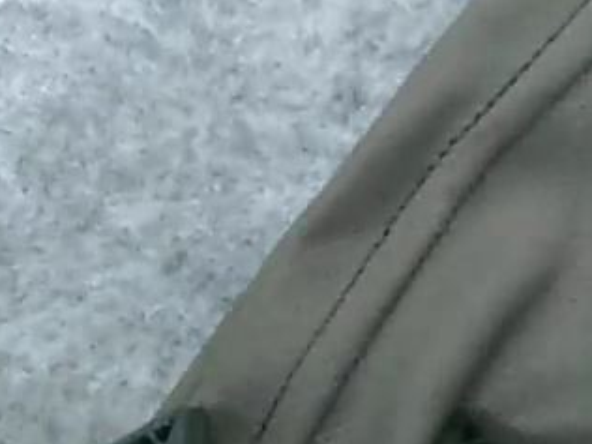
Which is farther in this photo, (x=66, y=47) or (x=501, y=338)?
(x=66, y=47)

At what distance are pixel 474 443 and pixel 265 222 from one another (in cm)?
4.7

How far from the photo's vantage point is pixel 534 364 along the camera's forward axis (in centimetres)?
12.3

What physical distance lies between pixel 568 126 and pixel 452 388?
4.3 centimetres

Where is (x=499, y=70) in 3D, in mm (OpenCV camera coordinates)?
(31, -23, 131)

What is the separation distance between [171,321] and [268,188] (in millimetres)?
27

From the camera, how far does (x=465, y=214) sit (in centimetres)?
12.8

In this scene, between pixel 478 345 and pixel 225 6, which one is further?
pixel 225 6

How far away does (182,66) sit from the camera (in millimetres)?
142

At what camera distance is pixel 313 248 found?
129mm

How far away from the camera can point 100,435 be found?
12.8cm

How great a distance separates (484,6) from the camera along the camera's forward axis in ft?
0.46

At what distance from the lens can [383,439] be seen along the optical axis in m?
0.12

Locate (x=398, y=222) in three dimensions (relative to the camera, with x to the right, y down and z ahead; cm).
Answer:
(1.5, 0.0, 12.7)

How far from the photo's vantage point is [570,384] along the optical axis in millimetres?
122

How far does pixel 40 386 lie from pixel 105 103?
0.05 metres

